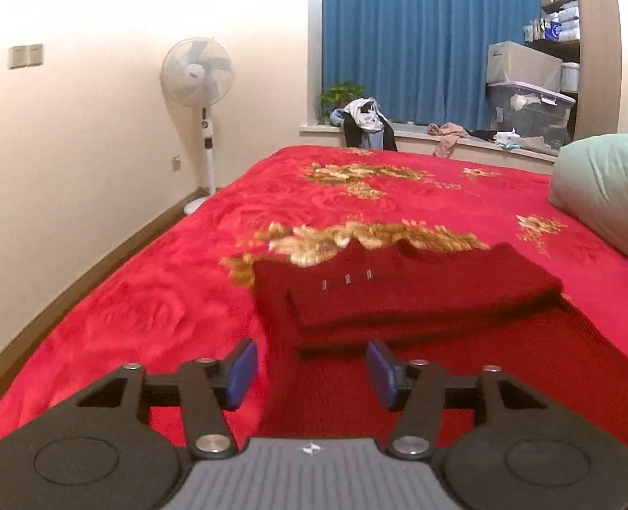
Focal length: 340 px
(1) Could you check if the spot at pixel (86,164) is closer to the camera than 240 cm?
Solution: Yes.
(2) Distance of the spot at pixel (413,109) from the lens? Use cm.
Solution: 241.9 cm.
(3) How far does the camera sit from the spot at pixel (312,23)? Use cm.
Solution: 188.3 cm.
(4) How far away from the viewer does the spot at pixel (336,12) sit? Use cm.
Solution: 216.8 cm.
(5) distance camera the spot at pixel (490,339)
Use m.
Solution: 0.372 m.
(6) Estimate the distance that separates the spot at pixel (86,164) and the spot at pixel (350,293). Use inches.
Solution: 55.0 in.
